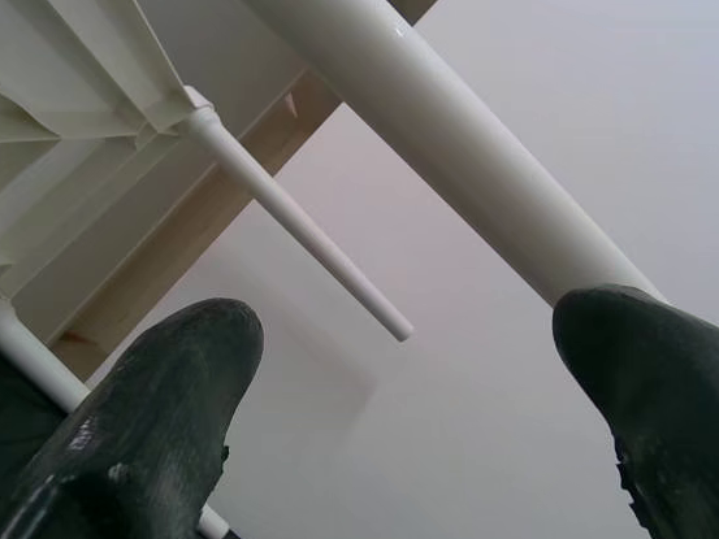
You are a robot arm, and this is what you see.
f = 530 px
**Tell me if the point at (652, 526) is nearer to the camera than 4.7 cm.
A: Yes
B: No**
B

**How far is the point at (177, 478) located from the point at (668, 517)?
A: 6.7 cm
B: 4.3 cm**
A

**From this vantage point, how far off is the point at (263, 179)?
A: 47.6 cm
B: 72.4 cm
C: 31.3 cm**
A

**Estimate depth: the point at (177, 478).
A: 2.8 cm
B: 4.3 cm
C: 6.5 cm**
C

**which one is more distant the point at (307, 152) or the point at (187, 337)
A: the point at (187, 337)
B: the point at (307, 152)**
B

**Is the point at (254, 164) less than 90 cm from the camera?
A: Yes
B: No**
A

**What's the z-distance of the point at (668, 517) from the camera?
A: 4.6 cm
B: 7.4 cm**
B

